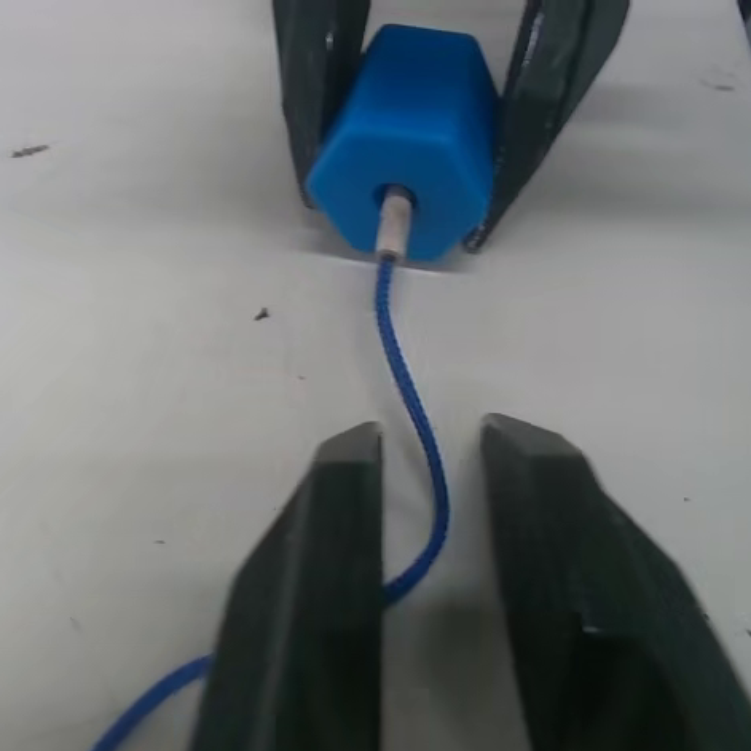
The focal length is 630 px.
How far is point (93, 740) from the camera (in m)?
0.08
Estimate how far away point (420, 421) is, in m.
0.10
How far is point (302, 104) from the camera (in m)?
0.11
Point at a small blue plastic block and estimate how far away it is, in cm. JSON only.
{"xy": [415, 123], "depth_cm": 9.6}
